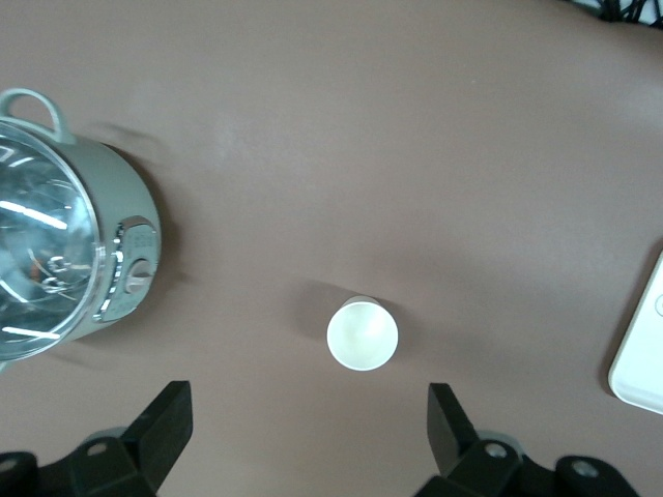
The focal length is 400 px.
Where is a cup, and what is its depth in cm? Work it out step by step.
Location: (363, 331)
Endpoints: (337, 310), (387, 360)
Size in pixels = √((387 - 337)² + (360 - 310)²) = 71 px
Real size ≈ 7.7 cm
Depth = focal length × real size / size in pixels = 400 × 7.7 / 71 = 43.4 cm
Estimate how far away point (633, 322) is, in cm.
49.4
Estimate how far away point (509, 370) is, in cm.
51.6
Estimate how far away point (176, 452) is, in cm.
14.1
